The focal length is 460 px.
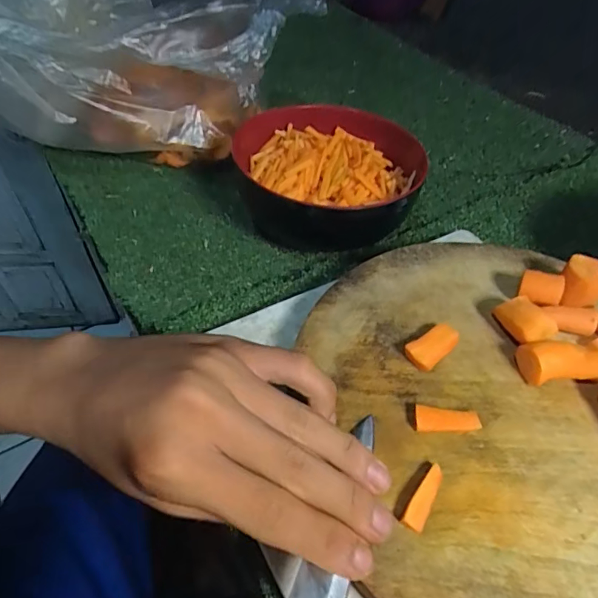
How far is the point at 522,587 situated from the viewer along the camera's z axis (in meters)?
0.18

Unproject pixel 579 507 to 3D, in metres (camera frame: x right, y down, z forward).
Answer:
(0.121, 0.090, 0.197)

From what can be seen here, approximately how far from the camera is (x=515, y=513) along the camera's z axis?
19.4cm

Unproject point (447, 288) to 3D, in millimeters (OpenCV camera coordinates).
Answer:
(91, -7, 282)

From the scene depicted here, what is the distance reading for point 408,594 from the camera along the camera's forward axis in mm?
173

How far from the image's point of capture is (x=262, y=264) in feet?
1.12

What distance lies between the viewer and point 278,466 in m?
0.17

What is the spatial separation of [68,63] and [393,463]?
334mm

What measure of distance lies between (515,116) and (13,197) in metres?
1.21

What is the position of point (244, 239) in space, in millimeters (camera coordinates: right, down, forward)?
(-42, -47, 357)

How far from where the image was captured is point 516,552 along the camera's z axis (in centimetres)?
18.4

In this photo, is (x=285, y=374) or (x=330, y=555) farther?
(x=285, y=374)

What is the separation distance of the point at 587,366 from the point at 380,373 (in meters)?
0.10

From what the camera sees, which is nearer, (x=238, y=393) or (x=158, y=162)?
(x=238, y=393)

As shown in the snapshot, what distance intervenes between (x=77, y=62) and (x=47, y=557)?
41.3cm

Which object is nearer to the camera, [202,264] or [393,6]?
[202,264]

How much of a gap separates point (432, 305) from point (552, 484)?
0.11 meters

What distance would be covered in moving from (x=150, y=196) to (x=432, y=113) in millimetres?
323

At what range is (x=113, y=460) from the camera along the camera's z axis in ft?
0.55

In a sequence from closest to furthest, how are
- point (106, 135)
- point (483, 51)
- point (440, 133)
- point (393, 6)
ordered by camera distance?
point (106, 135), point (440, 133), point (483, 51), point (393, 6)

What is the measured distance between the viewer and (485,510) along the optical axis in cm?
19.4

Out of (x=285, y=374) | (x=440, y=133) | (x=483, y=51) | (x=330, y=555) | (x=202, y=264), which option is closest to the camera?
(x=330, y=555)

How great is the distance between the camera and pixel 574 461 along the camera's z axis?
21.1cm
